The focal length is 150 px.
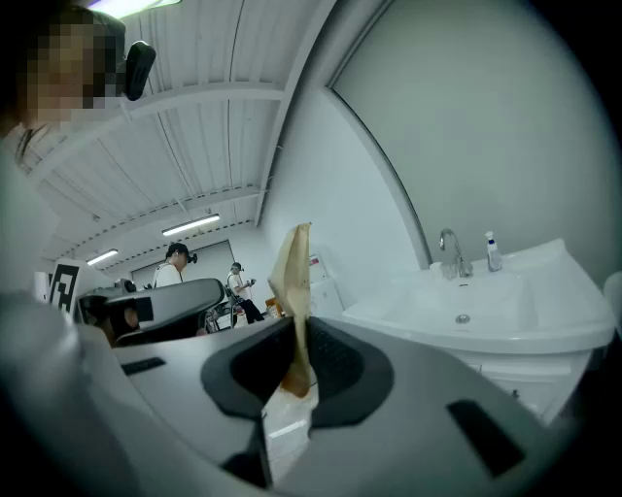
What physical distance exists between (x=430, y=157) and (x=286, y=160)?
171.8cm

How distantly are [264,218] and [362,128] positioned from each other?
314.6 centimetres

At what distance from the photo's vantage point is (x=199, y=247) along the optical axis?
3.573 meters

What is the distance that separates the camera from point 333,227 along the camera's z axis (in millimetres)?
1411

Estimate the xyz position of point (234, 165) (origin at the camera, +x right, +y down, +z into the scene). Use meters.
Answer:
(-1.134, -1.233, 1.943)

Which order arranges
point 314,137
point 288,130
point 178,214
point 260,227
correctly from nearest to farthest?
point 314,137 < point 288,130 < point 178,214 < point 260,227

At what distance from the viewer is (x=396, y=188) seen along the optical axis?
2.793ft

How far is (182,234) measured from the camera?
311.3 centimetres

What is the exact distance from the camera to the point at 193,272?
340.4cm

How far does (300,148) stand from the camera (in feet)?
4.858

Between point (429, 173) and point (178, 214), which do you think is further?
point (178, 214)

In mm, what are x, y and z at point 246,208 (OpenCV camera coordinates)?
(-1549, -937, 3421)

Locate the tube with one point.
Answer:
(293, 282)

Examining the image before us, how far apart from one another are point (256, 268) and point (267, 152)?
10.155 ft

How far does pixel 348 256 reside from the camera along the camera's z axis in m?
1.339

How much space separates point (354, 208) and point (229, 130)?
5.564 ft

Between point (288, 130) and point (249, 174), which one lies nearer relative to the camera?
point (288, 130)

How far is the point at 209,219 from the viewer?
2.387 meters
